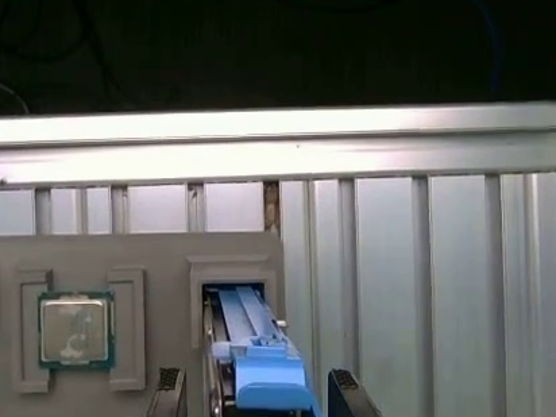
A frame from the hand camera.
Operator: Of the processor chip at pixel (74, 329) and the disk, is the disk the one that isn't nearer the camera?
Robot: no
Operator: If I want to set a napkin beside the disk on the side facing the processor chip at pixel (74, 329), which side of the disk is that in the image, right or left?
Robot: left
Operator: If you cropped inward from the left edge of this photo, which would be cut off first, the processor chip at pixel (74, 329) or the disk?
Robot: the processor chip
Operator: At a constant speed, which of the processor chip at pixel (74, 329) or the disk would the camera reach later if heading straight for it?
Robot: the processor chip
